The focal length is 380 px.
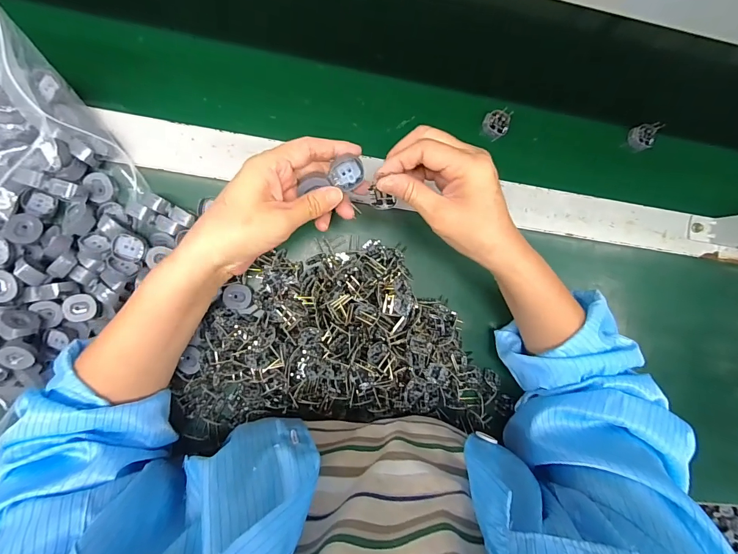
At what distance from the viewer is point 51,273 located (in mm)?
339

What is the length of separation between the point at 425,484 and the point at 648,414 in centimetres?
19.5

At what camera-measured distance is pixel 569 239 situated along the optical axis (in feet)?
1.42

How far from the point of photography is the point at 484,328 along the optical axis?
1.409 ft

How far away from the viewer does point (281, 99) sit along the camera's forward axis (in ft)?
1.31

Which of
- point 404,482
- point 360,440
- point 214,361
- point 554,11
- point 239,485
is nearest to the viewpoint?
point 239,485

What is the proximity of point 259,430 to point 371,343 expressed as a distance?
13.4cm

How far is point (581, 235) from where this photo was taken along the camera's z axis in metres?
0.44

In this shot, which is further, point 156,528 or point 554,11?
point 554,11

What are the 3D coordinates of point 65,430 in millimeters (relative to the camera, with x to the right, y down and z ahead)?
(-222, 112, 274)

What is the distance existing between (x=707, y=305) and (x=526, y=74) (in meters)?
0.56

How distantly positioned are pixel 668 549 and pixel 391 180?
295 mm

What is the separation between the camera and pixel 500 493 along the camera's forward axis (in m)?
0.23

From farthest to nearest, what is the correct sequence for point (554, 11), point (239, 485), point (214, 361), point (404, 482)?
point (554, 11) > point (214, 361) > point (404, 482) > point (239, 485)

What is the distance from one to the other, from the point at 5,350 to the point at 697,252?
720 millimetres

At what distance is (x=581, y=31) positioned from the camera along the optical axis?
0.70 metres

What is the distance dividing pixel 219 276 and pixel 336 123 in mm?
223

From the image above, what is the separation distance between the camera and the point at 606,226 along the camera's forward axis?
0.43 meters

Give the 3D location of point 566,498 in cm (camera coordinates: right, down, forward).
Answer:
(14.5, 16.3, 27.6)

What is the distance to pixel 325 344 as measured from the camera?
38.3cm

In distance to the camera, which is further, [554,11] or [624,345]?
[554,11]

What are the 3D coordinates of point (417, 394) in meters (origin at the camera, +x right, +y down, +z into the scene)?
(0.051, 0.123, 0.393)

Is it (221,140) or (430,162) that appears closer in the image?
(430,162)
